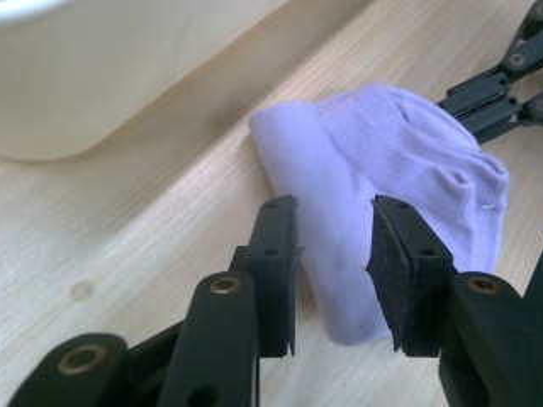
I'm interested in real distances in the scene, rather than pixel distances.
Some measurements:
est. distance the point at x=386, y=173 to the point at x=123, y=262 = 9.5 cm.
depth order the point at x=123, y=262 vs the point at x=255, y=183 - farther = The point at x=255, y=183.
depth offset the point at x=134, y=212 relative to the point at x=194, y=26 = 2.2 cm.
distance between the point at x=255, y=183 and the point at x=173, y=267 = 4.3 cm.
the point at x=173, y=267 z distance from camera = 12.8 cm.
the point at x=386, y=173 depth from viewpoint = 13.1 cm.
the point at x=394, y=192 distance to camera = 13.1 cm.
